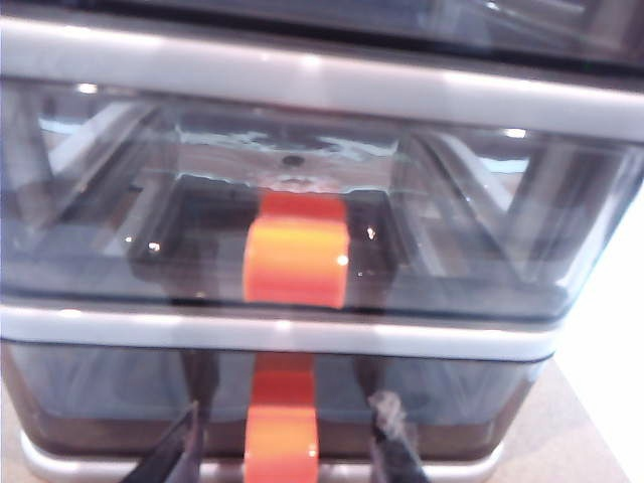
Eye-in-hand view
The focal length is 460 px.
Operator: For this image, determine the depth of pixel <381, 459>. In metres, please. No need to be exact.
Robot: 0.08 metres
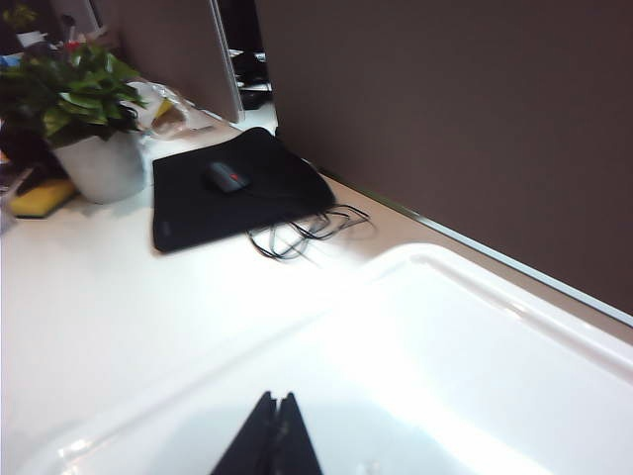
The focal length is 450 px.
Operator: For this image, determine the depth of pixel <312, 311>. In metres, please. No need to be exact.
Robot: 0.53 metres
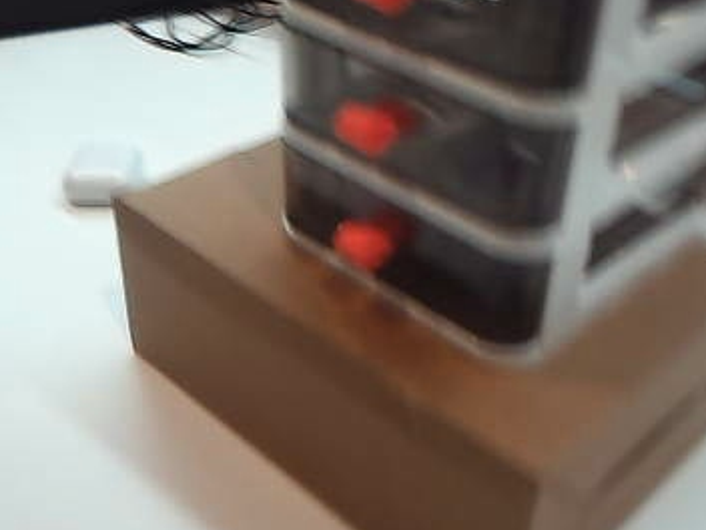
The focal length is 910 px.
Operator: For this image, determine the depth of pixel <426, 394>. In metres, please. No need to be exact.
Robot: 0.31 metres
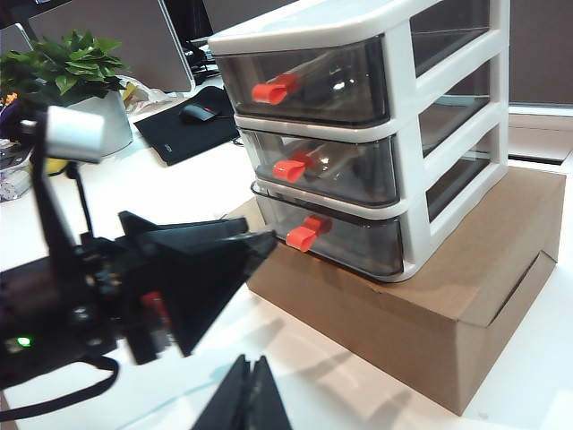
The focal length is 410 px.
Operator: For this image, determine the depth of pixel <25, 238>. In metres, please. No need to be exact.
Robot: 0.69 metres
